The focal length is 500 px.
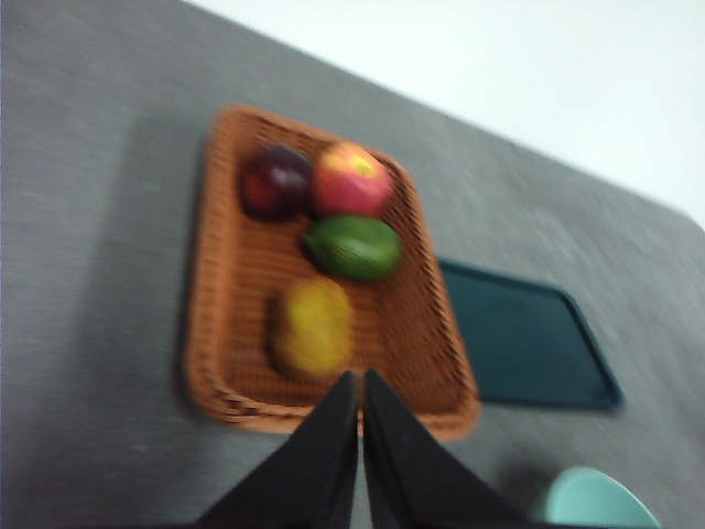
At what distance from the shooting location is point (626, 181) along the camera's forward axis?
1.004 metres

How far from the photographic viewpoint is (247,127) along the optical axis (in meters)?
0.432

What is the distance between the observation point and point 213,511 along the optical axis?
0.230ft

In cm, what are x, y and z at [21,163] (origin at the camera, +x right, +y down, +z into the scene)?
(-24.5, -7.3, 36.3)

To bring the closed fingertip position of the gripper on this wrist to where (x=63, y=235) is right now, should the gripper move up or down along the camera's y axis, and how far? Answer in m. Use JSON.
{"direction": "up", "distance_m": 0.050}

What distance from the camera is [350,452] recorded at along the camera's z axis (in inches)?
4.06

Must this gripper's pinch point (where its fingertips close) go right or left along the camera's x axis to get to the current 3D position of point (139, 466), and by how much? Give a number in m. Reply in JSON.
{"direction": "left", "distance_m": 0.123}

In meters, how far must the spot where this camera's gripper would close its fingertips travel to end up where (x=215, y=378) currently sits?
0.164

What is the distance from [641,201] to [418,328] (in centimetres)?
81.7

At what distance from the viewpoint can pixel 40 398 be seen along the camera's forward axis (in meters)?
0.274

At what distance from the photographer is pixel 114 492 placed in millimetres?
264

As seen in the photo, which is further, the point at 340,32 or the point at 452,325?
the point at 340,32

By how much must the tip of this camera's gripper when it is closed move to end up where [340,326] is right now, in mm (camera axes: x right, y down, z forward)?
(-14, 12, 211)

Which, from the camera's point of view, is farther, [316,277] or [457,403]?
[316,277]

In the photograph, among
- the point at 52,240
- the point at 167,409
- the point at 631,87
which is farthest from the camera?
the point at 631,87

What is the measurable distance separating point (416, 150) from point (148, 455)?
0.511 metres

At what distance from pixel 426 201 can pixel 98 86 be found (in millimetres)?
360

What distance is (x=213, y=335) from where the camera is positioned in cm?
28.3

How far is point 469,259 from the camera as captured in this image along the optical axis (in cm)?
56.8

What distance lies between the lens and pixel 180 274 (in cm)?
36.8

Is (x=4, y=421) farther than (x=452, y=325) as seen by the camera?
No

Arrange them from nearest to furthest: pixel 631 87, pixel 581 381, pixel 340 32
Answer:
pixel 581 381 → pixel 340 32 → pixel 631 87

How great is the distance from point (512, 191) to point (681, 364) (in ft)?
1.045

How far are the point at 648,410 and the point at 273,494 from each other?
23.35 inches

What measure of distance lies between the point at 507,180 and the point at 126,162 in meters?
0.539

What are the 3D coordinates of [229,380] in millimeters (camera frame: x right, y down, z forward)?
(-84, 74, 322)

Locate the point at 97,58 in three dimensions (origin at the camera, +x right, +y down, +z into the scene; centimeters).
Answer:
(-25.1, -19.7, 47.9)
